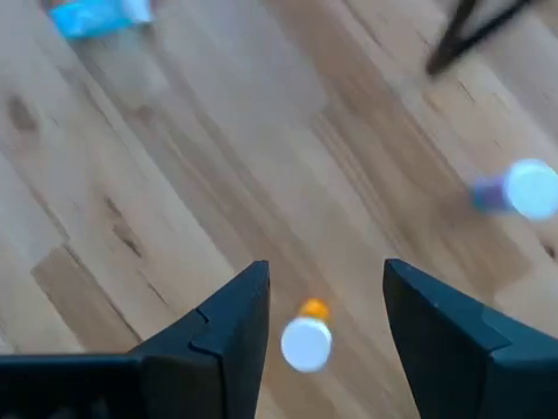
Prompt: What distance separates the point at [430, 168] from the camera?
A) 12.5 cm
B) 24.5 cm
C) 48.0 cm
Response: B)

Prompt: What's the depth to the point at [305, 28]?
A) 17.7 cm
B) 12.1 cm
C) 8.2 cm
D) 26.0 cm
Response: D)

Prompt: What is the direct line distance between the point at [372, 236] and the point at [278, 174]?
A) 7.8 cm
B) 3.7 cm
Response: A)

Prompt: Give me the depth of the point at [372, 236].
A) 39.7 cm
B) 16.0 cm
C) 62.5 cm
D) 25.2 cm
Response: D)

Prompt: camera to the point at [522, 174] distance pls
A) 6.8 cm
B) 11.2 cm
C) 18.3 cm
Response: C)

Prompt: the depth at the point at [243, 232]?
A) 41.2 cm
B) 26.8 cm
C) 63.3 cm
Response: B)

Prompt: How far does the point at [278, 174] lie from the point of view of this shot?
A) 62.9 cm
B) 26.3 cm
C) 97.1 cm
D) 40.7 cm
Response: B)

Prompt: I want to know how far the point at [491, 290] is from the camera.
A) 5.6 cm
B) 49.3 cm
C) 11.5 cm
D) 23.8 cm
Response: D)

